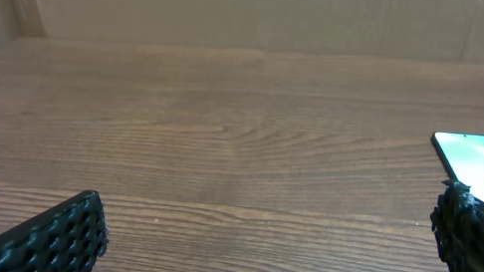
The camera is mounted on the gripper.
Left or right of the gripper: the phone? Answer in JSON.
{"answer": "right"}
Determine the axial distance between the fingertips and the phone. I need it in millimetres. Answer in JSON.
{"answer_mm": 207}
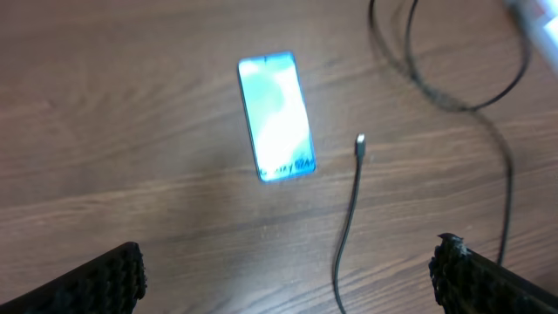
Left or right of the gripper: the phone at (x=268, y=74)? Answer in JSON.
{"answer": "left"}
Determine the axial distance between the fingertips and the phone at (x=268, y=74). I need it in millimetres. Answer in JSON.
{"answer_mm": 303}
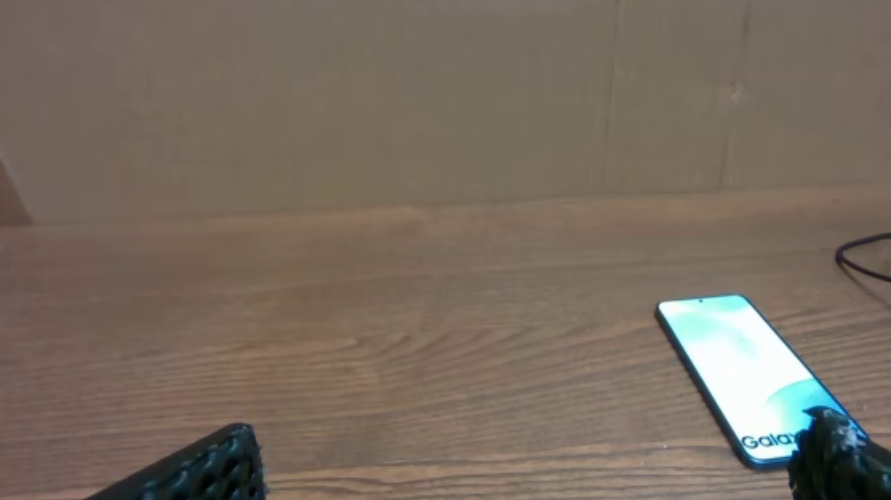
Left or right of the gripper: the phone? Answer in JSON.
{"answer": "right"}
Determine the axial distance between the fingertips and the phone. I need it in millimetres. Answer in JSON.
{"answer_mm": 195}
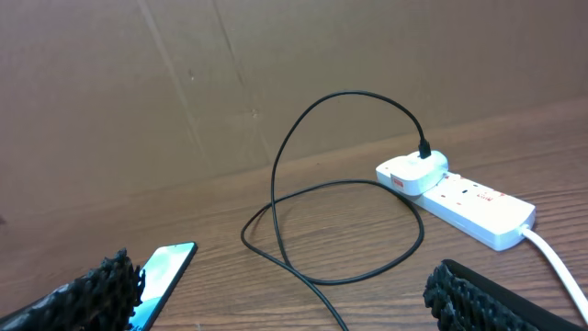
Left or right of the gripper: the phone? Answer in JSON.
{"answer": "left"}
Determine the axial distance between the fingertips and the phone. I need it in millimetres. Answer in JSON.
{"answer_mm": 261}
